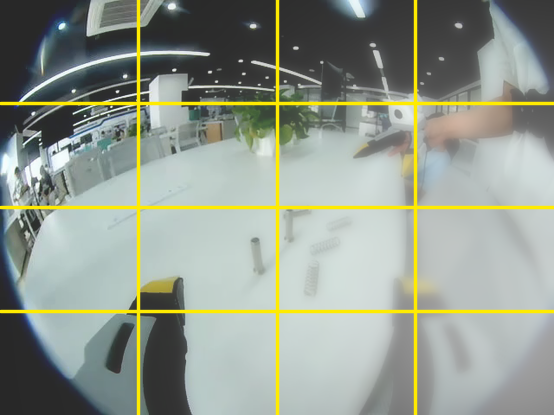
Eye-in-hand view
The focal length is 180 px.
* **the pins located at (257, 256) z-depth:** 9 inches
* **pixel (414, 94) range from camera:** 10 inches
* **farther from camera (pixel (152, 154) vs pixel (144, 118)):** pixel (144, 118)
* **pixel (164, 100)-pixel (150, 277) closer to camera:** pixel (150, 277)
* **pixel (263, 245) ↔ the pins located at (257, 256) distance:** 3 inches
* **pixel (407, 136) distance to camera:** 13 inches
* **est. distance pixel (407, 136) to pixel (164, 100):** 247 inches
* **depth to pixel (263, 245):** 12 inches
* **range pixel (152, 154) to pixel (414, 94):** 49 inches
